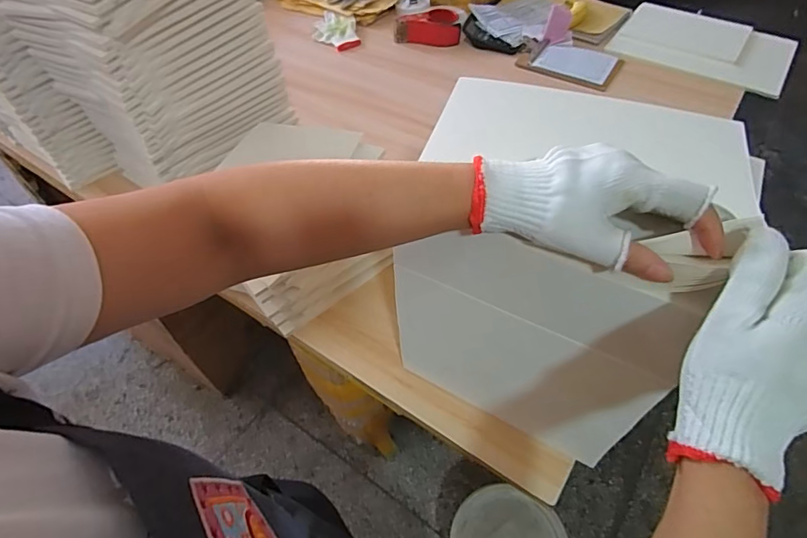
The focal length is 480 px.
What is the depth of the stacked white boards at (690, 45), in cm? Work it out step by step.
Edge pixels: (622, 25), (790, 71)
True size ≈ 40.9 cm
Size in pixels = sqrt((790 - 622)^2 + (71 - 25)^2) = 174 px
Depth = focal length * true size / size in pixels = 480 * 40.9 / 174 = 112.8 cm
